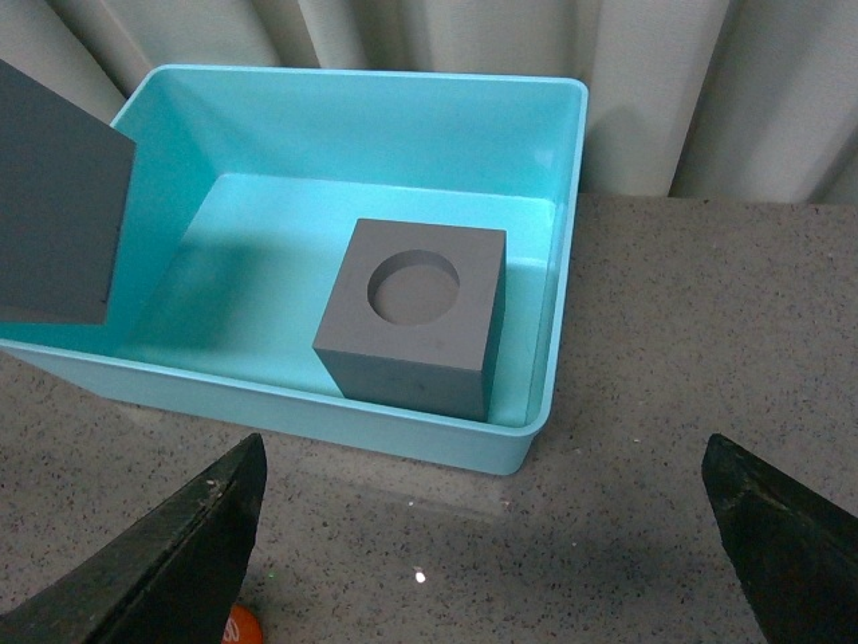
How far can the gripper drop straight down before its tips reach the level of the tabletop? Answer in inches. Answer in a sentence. The tips are 8.6 in up.
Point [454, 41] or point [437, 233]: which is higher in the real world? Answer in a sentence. Point [454, 41] is higher.
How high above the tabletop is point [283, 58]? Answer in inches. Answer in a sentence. Its height is 3.8 in.
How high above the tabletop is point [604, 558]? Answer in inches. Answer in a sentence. Its height is 0.0 in.
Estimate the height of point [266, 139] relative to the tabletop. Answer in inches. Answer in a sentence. It's 1.7 in up.
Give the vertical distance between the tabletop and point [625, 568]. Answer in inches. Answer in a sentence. It's 0.0 in up.
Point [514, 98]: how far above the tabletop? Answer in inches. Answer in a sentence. It's 3.5 in up.
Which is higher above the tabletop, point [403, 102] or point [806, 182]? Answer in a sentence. Point [403, 102] is higher.
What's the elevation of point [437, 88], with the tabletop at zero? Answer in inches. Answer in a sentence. Its height is 3.6 in.
